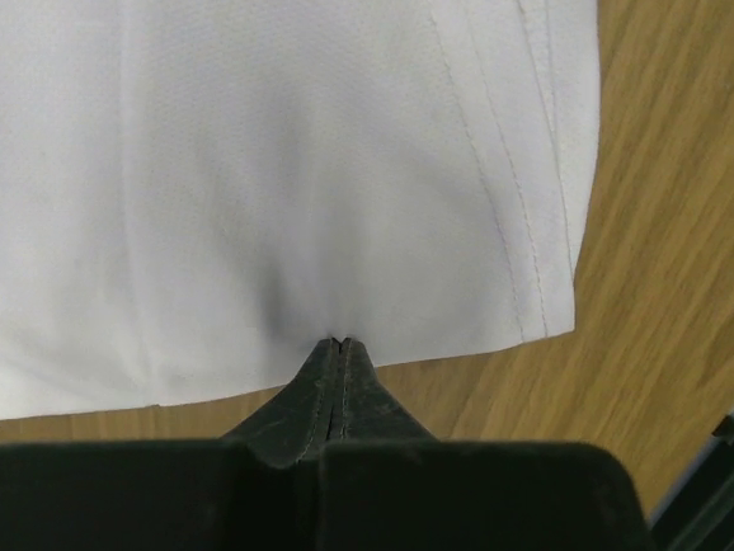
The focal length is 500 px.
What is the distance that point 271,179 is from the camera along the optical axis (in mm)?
122

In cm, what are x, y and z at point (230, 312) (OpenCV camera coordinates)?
(-3.8, 1.1, 13.9)

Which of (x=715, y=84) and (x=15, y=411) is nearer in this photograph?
(x=715, y=84)

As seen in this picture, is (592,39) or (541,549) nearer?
(541,549)

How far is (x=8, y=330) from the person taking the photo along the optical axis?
0.446 ft

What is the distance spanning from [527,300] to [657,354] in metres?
0.051

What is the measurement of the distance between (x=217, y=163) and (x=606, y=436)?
15.6cm

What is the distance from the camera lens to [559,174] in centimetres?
12.4

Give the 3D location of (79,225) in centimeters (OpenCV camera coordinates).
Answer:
(-7.3, -1.3, 12.5)

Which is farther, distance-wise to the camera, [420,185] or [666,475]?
[666,475]

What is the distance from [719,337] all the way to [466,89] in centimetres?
11.4

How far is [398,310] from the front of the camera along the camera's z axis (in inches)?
5.58

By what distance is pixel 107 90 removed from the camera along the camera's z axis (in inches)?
4.35

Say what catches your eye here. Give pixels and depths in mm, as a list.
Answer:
- double-stitched hem (530, 255): 135 mm

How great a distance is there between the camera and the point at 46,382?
148 mm

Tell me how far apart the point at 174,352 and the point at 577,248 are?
118mm

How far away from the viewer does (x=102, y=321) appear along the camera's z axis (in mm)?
138

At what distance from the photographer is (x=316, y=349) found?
13.1 cm
